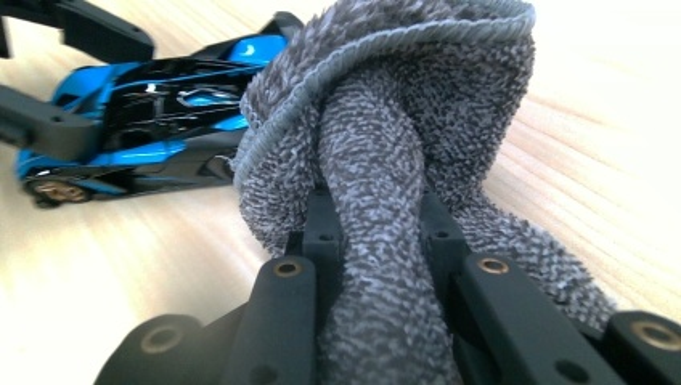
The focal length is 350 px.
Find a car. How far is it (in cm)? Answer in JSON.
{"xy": [156, 105], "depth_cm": 14.0}
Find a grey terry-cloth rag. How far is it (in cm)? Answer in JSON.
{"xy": [379, 106], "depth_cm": 8.2}
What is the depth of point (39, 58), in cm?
23.5
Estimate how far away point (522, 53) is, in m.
0.075
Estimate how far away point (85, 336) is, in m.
0.130
